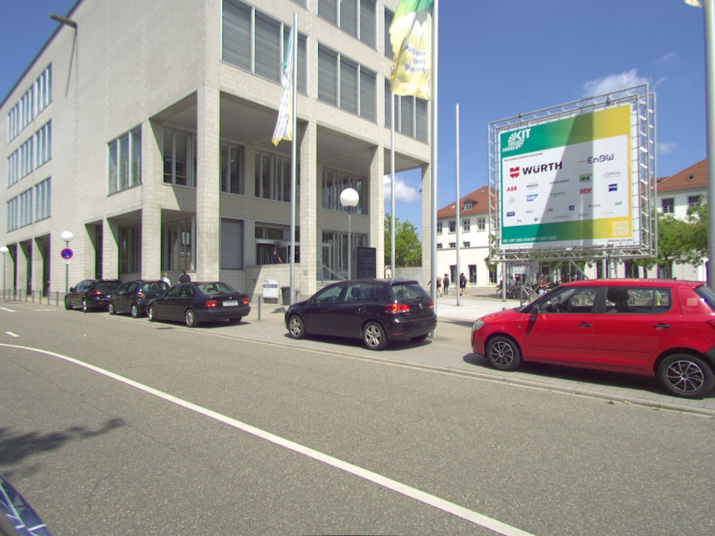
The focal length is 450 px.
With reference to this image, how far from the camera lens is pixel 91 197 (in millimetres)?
26672

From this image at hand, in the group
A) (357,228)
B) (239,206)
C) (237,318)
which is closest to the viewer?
(237,318)

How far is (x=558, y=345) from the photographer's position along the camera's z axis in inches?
266

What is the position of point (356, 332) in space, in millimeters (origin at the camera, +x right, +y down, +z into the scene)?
(-27, 1353, 9604)

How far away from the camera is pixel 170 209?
72.9 ft

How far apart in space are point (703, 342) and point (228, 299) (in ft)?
38.7

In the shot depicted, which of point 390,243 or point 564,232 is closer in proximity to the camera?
point 564,232

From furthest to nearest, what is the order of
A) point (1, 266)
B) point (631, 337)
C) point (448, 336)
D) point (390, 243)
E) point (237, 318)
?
point (1, 266), point (390, 243), point (237, 318), point (448, 336), point (631, 337)

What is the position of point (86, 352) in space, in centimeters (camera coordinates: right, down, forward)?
(-554, 168, 909)

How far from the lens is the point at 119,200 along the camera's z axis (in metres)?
23.8

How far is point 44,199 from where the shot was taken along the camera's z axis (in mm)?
35755

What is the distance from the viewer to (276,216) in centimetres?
2705

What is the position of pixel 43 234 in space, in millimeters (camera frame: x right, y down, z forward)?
(-24126, -2516, 34001)

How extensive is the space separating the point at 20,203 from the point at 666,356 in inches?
1911

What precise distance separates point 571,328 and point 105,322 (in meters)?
16.1

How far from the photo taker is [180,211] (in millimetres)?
22596

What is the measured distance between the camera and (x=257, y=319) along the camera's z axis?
1625 centimetres

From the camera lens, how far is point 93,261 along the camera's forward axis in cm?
2794

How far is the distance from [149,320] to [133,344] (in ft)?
19.1

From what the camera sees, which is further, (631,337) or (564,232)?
(564,232)

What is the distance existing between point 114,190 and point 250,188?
7.73m

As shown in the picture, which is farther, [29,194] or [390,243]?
[29,194]

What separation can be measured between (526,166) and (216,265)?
12.3m
